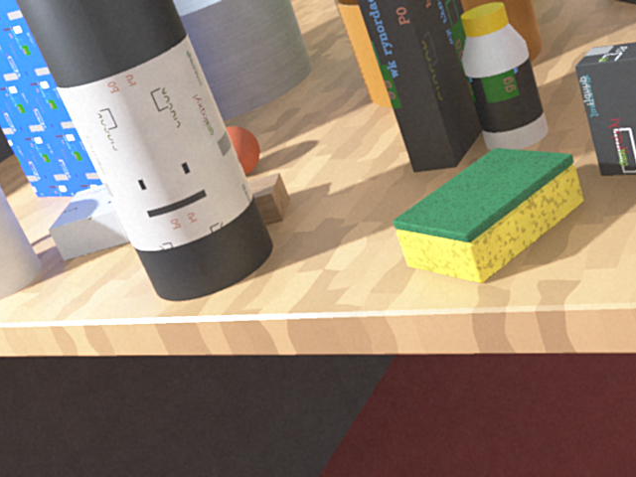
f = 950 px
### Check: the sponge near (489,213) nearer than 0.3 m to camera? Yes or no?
no

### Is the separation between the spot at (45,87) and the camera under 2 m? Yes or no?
yes

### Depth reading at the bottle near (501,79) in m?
0.64 m

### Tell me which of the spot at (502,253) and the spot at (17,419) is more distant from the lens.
the spot at (17,419)

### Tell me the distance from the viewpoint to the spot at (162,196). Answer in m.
0.60 m

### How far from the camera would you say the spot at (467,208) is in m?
0.53 m

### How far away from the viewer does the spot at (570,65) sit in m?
0.78 m

